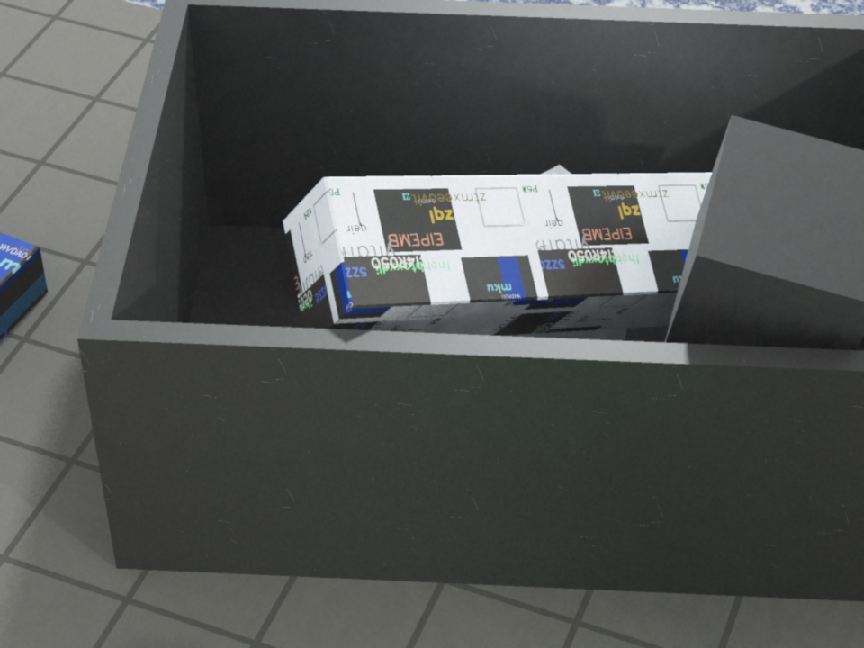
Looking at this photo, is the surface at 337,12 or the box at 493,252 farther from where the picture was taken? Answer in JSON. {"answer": "surface at 337,12"}
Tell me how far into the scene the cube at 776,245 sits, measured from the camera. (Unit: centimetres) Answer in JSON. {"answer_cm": 60.9}
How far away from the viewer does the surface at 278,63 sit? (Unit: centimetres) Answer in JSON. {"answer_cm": 76.3}
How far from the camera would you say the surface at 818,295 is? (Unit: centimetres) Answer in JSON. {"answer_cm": 60.4}
